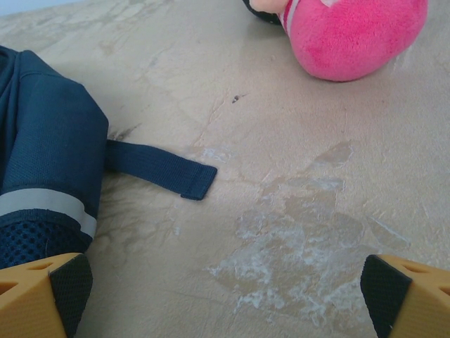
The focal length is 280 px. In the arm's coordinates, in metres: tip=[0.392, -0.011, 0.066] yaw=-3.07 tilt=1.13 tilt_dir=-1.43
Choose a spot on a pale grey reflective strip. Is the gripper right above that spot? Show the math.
Pale grey reflective strip: pixel (25, 198)
Going straight down, the gripper lands at: (243, 304)
Gap right in the picture ≈ -0.093 m
Gap up in the picture ≈ 0.035 m
Picture right, in the arm's axes = (cos(yaw), sin(yaw)) = (cos(-3.07), sin(-3.07)) = (-0.997, -0.072)
Picture up, in the arm's axes = (-sin(yaw), cos(yaw)) = (0.072, -0.997)
Move = gap right × picture right + gap up × picture up = -0.093 × (-0.997, -0.072) + 0.035 × (0.072, -0.997) = (0.095, -0.028) m
Goal = tip + move = (0.392, -0.011) + (0.095, -0.028) = (0.487, -0.039) m
Distance to move = √(0.095² + (-0.028)²) = 0.099 m
Lined up (within 0.02 m)? 0.099 ≥ 0.02, so no
